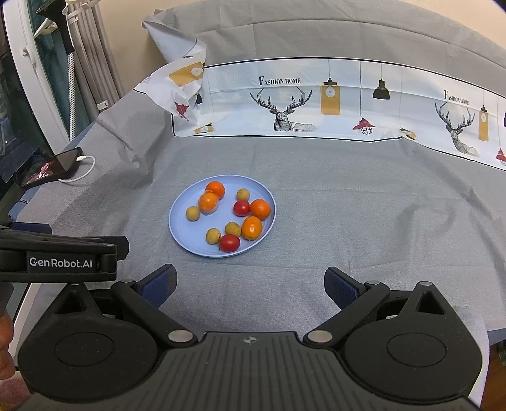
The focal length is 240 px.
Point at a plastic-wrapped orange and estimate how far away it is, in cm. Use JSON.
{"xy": [208, 201], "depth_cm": 42.2}
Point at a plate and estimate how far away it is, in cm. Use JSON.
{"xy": [188, 234], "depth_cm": 40.9}
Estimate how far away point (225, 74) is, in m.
0.641
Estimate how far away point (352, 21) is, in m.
0.462
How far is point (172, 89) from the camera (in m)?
0.591
